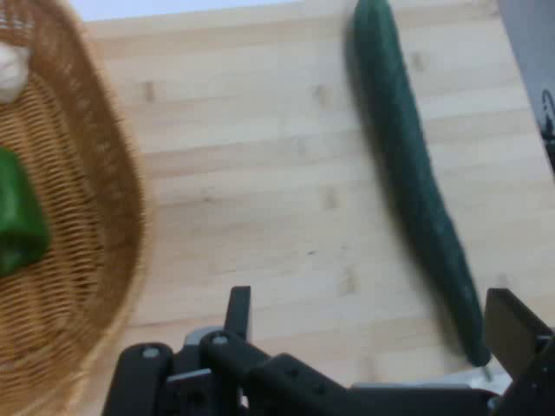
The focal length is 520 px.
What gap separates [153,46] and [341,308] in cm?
28.8

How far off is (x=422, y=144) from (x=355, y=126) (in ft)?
0.220

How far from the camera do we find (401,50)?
45.8 centimetres

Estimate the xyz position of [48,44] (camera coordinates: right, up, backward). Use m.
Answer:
(-0.183, 0.130, -0.423)

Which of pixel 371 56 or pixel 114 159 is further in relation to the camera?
pixel 371 56

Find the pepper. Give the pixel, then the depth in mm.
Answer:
[17, 220], 351 mm

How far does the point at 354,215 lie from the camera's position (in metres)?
0.442

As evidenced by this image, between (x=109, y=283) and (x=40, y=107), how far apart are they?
0.539 ft

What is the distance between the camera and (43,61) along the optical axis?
435 mm

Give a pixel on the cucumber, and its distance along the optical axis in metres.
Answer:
[414,172], 0.419 metres

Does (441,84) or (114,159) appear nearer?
(114,159)

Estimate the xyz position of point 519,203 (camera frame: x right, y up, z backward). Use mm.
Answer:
(207, 4, -454)

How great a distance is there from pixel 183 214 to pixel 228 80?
133mm

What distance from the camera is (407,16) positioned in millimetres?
508

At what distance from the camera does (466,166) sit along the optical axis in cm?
46.2

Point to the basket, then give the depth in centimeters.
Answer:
(95, 251), 41.0 centimeters

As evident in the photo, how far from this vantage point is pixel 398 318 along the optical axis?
41.8 centimetres

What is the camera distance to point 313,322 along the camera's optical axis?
16.28 inches

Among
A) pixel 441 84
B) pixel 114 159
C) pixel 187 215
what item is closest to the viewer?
pixel 114 159

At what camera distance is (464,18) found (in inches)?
20.08
